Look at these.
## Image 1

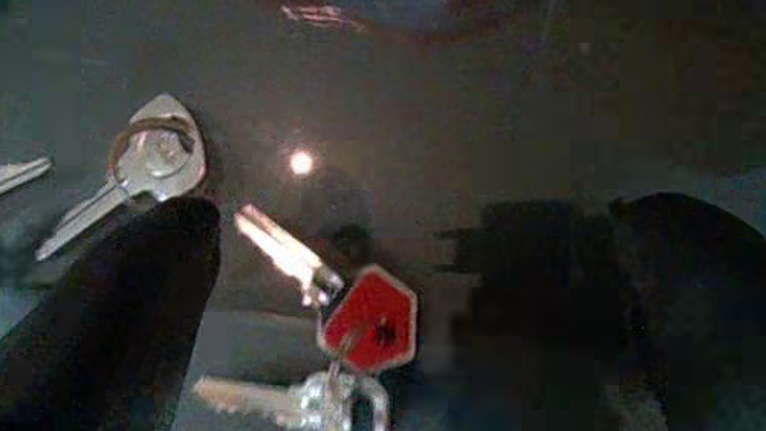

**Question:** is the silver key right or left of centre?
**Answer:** left

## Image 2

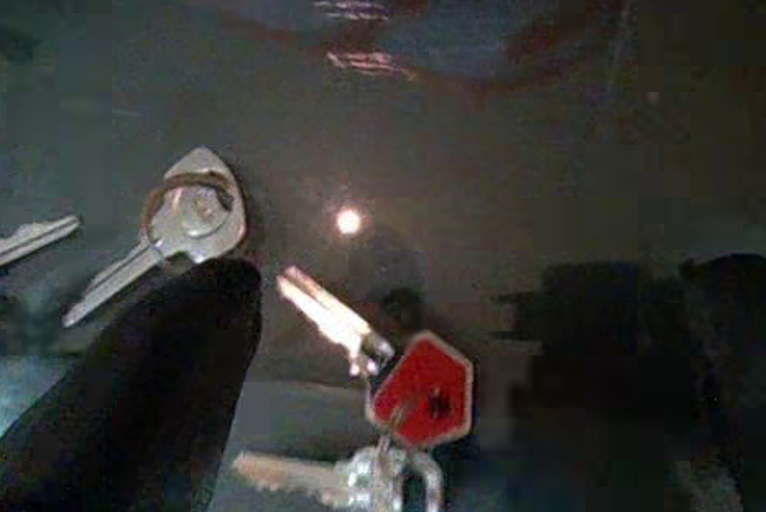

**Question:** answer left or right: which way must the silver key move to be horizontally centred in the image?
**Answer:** right

